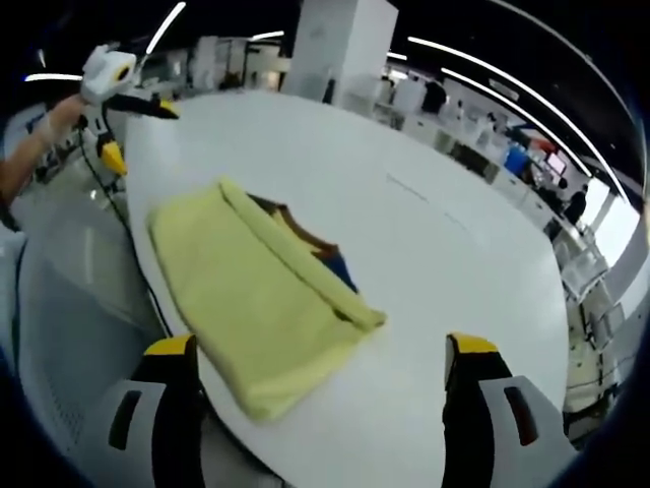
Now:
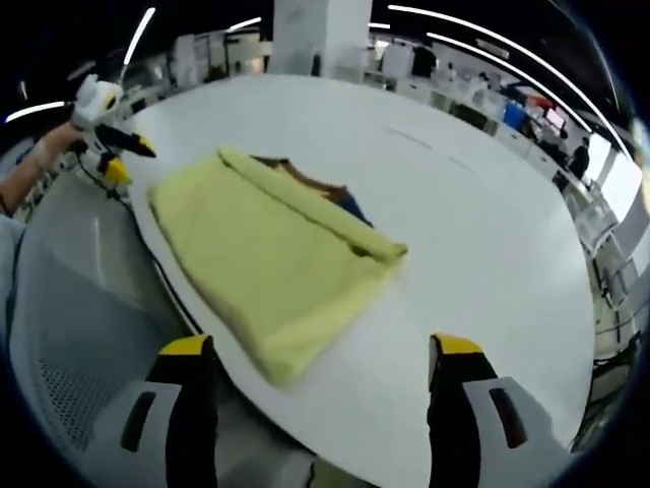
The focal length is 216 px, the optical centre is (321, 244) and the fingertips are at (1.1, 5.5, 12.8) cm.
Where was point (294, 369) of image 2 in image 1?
[272, 414]
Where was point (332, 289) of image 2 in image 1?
[312, 348]
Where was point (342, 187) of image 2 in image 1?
[334, 246]
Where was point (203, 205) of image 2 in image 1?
[201, 245]
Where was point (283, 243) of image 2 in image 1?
[272, 299]
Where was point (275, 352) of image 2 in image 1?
[257, 397]
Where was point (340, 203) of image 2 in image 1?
[329, 264]
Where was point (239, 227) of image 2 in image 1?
[232, 275]
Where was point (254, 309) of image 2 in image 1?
[240, 358]
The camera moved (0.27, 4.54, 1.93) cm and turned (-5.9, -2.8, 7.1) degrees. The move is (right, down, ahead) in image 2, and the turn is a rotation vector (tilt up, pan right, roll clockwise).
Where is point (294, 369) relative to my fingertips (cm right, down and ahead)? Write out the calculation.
Same point in image 1: (272, 414)
Lens distortion: too large to triangulate
Depth ~ 14.3 cm
Right of the camera ~ -2.1 cm
Down from the camera ~ 9.6 cm
From the fingertips = (right, down, depth) - fingertips = (-2.1, 9.6, 14.3) - (1.1, 5.5, 12.8) = (-3.2, 4.1, 1.5) cm
Would closing now pinch that exact spot? no
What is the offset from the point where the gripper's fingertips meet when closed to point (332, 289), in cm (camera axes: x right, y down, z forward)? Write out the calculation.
Same point in image 1: (312, 348)
Lens distortion: too large to triangulate
Depth ~ 19.6 cm
Right of the camera = (x - centre x) * depth / focal length = (332 - 321) * 19.6 / 216 = 1.0 cm
Down from the camera = (y - centre y) * depth / focal length = (289 - 244) * 19.6 / 216 = 4.1 cm
From the fingertips = (right, down, depth) - fingertips = (1.0, 4.1, 19.6) - (1.1, 5.5, 12.8) = (-0.1, -1.4, 6.8) cm
Would closing now pinch that exact spot? no
